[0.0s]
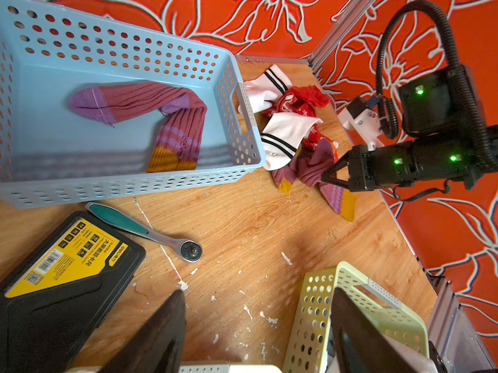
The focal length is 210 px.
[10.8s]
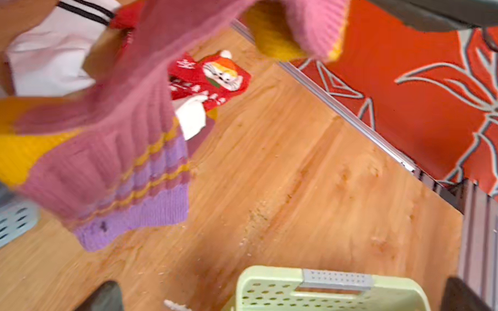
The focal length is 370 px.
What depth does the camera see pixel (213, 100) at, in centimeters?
~51.6 cm
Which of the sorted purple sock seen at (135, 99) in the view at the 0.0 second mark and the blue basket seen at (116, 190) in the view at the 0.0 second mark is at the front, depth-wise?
the blue basket
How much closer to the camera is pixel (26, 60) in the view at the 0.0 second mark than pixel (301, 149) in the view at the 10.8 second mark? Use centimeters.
28.0 cm
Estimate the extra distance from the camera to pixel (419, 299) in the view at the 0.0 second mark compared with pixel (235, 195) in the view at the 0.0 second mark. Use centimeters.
~13.1 cm
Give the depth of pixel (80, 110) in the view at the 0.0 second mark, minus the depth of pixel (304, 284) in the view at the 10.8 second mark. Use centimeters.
-9.2 cm
